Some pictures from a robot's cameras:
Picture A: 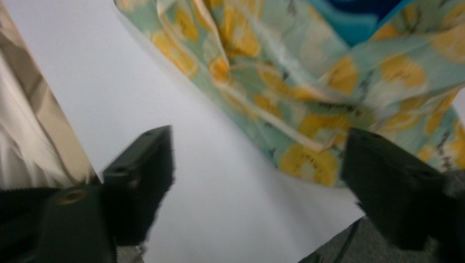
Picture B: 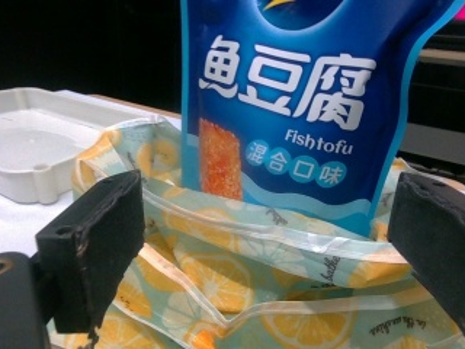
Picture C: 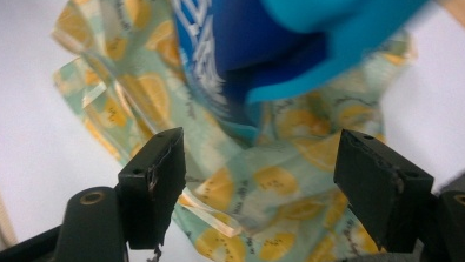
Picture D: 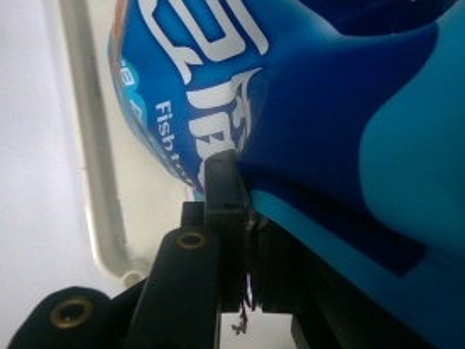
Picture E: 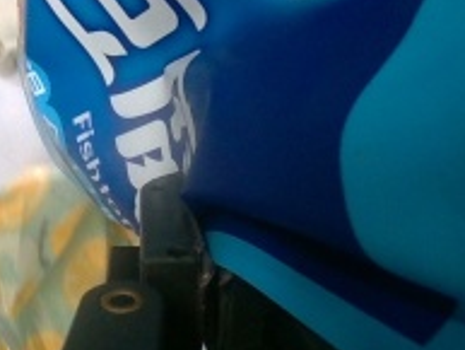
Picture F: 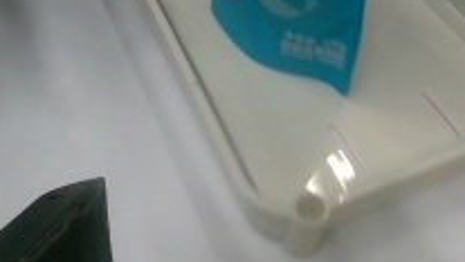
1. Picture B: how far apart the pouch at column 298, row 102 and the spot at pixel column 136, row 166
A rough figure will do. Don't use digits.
twelve centimetres
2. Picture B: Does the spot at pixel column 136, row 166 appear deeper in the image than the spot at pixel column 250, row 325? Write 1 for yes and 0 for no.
1
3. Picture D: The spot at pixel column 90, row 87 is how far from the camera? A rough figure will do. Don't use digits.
twenty-eight centimetres
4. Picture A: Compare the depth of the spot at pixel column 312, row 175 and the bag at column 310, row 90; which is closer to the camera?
the bag at column 310, row 90
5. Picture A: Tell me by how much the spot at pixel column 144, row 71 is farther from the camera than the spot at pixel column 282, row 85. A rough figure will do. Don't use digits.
four centimetres
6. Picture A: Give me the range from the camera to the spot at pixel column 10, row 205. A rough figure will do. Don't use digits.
twenty-four centimetres
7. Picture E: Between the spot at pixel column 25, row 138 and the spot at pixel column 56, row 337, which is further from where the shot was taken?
the spot at pixel column 25, row 138
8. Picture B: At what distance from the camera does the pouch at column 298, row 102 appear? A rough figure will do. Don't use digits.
seventeen centimetres
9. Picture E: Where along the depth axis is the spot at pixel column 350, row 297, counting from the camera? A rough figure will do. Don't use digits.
seven centimetres
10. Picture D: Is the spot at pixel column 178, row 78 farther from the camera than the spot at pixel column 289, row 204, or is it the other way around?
the spot at pixel column 178, row 78
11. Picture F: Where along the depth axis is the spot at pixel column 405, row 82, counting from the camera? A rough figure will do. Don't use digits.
thirty centimetres
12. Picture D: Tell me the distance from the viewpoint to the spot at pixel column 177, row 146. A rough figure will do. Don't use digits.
fourteen centimetres
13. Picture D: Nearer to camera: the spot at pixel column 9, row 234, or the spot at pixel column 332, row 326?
the spot at pixel column 332, row 326
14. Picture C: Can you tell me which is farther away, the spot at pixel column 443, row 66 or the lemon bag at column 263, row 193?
the spot at pixel column 443, row 66
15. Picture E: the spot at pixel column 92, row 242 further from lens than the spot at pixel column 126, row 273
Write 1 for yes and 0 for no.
1
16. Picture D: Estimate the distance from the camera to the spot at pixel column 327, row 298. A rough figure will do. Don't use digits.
seven centimetres
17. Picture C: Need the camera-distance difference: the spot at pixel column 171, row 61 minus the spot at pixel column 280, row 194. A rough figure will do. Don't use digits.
five centimetres
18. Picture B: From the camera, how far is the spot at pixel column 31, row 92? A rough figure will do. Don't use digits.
fifty-six centimetres
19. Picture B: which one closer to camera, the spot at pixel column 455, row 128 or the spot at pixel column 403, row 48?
the spot at pixel column 403, row 48
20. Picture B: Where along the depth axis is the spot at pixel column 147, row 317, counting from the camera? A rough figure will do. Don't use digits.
seventeen centimetres
